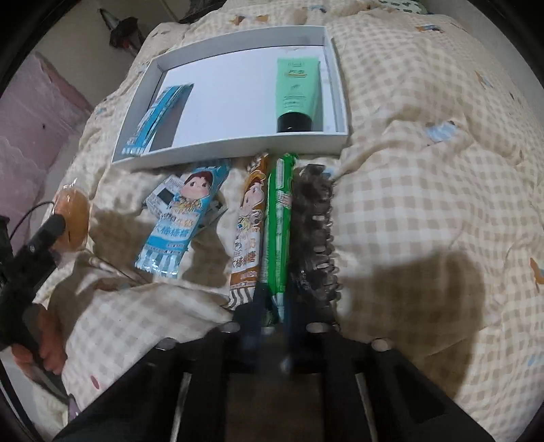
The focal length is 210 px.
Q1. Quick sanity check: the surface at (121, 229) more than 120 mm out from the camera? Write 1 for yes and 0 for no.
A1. 1

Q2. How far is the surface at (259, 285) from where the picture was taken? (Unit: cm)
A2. 12.1 cm

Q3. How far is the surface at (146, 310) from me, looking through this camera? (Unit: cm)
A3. 10.8 cm

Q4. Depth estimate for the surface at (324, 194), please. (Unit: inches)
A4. 6.1 in

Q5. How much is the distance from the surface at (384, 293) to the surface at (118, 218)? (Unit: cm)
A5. 27.1 cm

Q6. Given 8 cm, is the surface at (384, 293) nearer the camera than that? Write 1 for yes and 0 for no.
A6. 0

